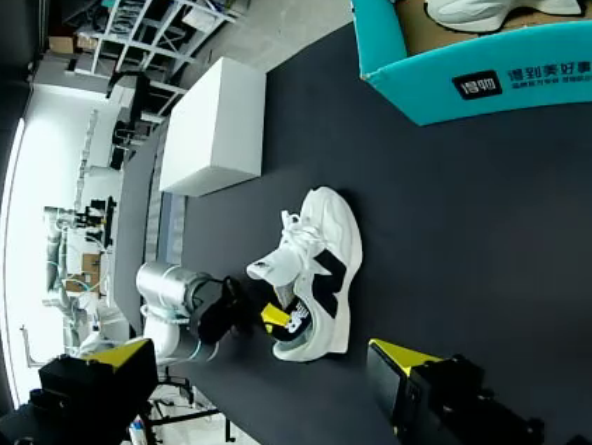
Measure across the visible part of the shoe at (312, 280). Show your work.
True size ≈ 24.2 cm
Edge pixels: (291, 214), (336, 352)
Apparent size = √((336 - 291)² + (352 - 214)²) = 145 px
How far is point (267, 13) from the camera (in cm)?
222.6
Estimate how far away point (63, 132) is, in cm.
378.6
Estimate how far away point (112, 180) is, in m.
3.870
